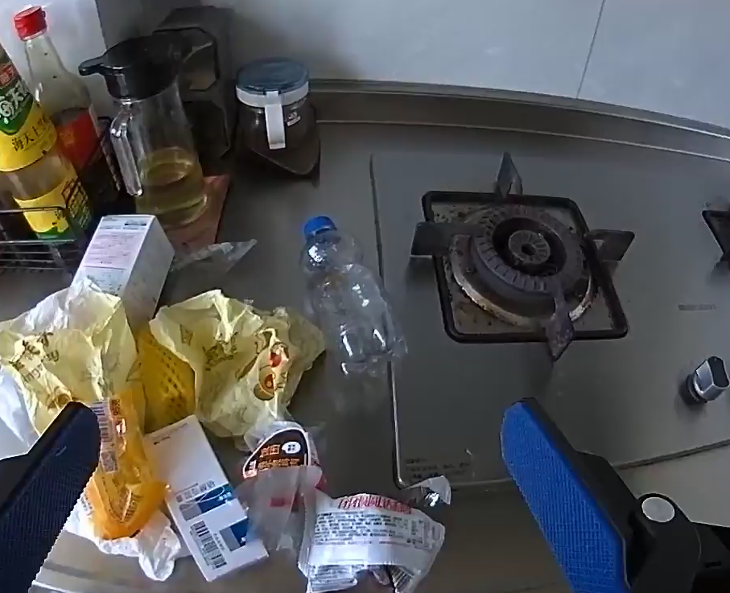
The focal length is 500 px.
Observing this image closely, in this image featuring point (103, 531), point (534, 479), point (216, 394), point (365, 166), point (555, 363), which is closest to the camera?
point (534, 479)

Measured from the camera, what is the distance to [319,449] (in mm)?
366

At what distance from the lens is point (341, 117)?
0.630 metres

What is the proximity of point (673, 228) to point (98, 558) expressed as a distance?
703mm

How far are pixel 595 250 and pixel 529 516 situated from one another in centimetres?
29.7

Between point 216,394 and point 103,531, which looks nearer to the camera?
point 103,531

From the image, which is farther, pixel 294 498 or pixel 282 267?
pixel 282 267

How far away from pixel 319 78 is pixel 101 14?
0.980 ft

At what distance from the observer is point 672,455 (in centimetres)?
36.8

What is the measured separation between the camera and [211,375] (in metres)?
0.367

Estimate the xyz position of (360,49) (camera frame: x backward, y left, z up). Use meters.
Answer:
(-0.575, -0.002, 0.313)

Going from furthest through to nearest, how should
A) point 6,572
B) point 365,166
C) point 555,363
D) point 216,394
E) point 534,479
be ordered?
point 365,166, point 555,363, point 216,394, point 534,479, point 6,572

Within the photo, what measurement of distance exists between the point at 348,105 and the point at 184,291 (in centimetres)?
33.7

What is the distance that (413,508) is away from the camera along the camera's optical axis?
0.338 metres

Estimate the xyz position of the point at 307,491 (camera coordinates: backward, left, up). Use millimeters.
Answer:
(-311, 36, -130)

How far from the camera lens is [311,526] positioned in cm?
30.5

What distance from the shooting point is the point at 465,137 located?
0.631 metres

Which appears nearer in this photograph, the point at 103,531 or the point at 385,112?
the point at 103,531

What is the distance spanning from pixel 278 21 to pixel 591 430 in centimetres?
55.9

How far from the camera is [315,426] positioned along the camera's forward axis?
378 mm

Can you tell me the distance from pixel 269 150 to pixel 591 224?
387mm

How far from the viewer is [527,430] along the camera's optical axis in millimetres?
106

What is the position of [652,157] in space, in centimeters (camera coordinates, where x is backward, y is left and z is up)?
(-65.5, -45.4, 20.5)
